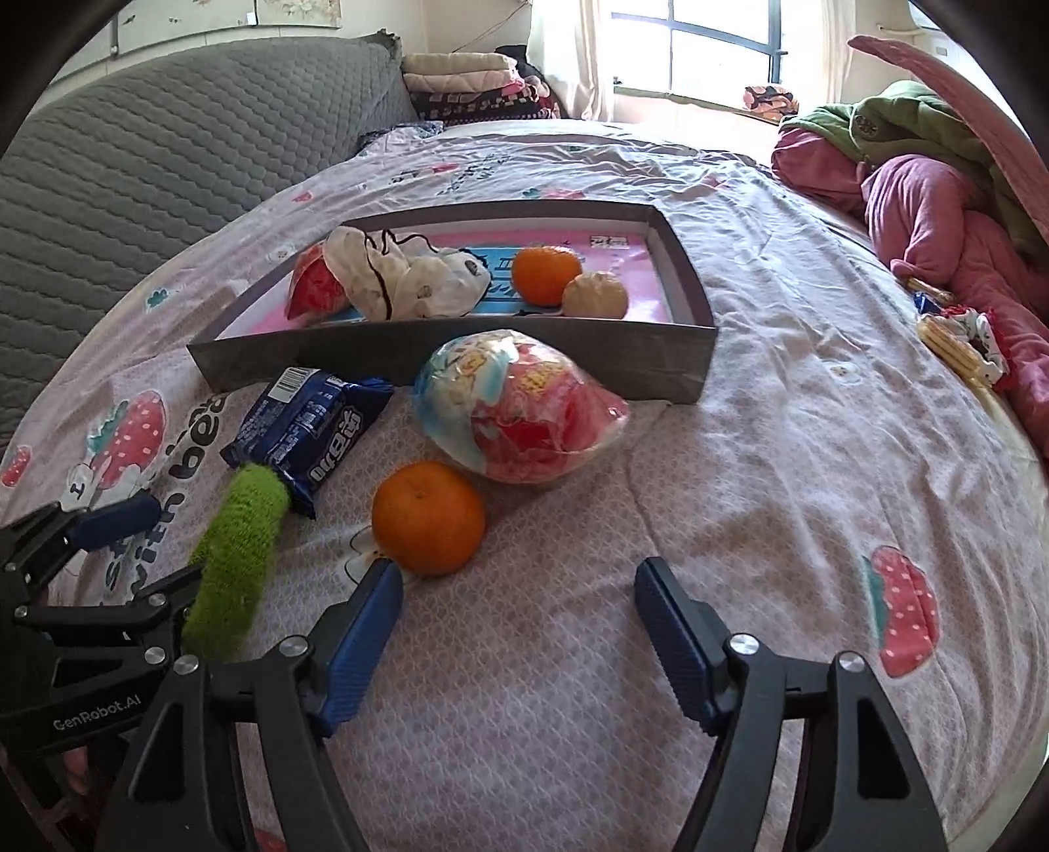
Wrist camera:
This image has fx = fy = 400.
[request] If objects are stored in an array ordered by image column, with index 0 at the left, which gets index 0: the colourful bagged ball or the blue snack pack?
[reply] The blue snack pack
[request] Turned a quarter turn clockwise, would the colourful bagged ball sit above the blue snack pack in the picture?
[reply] No
